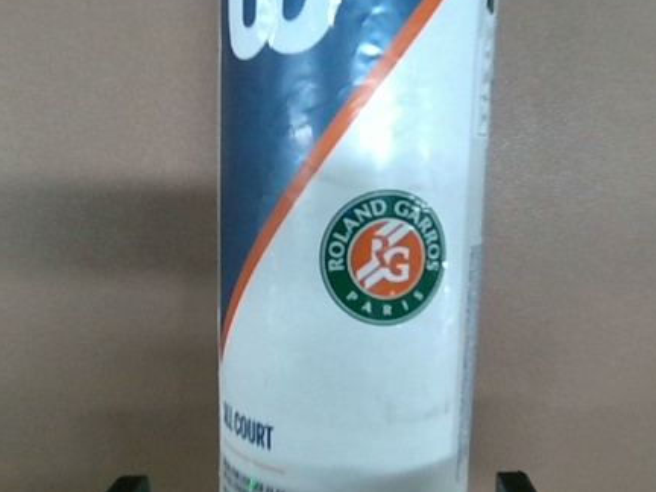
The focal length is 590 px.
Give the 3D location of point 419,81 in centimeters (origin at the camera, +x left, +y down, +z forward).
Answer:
(-1.9, -3.4, 12.3)

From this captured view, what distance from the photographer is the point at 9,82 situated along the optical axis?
199 millimetres

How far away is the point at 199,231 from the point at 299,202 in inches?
3.35

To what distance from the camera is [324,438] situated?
0.437ft

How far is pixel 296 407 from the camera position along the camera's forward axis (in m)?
0.133

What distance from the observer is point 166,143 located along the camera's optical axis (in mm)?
200

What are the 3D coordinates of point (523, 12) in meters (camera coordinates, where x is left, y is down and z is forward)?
(-0.065, -0.077, 0.193)

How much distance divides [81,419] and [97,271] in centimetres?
5.5

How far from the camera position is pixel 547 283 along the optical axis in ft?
0.666

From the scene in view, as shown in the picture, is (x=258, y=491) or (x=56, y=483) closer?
(x=258, y=491)

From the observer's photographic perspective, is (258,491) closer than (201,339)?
Yes

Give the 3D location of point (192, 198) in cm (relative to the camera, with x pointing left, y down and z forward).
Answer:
(4.5, -1.6, 20.2)

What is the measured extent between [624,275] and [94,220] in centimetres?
18.5

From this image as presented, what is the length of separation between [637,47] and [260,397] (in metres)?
0.167

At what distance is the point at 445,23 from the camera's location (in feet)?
0.403

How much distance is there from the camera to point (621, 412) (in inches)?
8.18

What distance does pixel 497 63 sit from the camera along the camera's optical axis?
0.639 ft

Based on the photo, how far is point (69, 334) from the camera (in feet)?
0.682

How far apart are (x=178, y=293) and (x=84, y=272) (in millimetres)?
33

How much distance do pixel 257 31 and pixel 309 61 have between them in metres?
0.014
